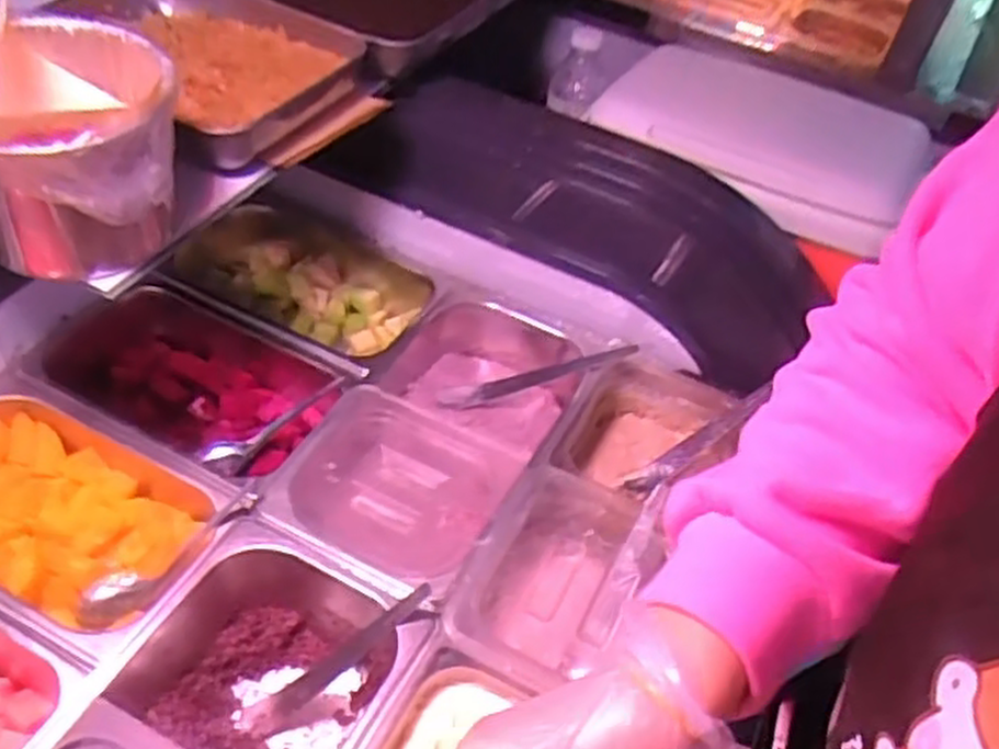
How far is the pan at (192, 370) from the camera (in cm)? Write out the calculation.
Endpoints: (69, 322), (308, 436)
Actual size ≈ 23.5 cm
Size in pixels = √((308 − 69)² + (436 − 322)²) = 265 px
Focal length ≈ 870 px
Depth = focal length × actual size ÷ size in pixels = 870 × 23.5 ÷ 265 = 77.2 cm
